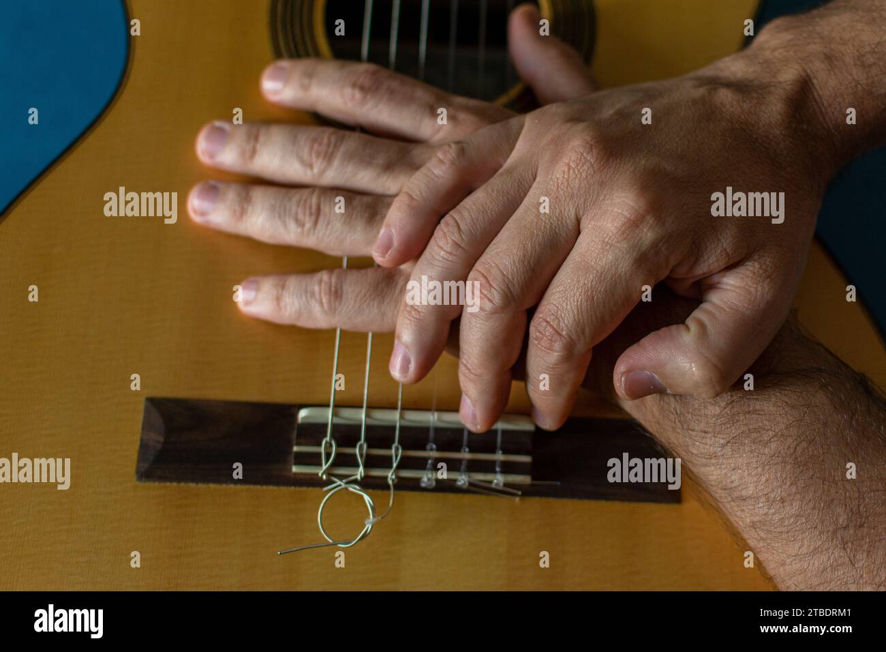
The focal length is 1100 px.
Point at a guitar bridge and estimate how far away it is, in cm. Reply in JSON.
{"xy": [424, 451], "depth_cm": 38.8}
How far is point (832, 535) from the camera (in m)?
0.35
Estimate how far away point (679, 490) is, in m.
0.39
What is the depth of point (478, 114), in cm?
43.0
